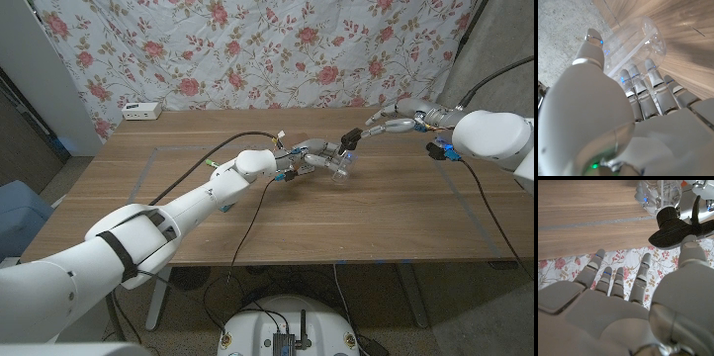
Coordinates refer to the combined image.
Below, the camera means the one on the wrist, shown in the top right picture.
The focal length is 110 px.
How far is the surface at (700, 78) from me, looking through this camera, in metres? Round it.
about 0.22 m
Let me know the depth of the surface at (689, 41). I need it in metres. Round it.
about 0.18 m
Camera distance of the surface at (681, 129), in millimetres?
about 58 mm
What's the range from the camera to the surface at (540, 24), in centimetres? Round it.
about 59 cm
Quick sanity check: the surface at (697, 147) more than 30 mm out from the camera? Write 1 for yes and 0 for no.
1
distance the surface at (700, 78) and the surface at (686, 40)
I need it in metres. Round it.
about 0.08 m
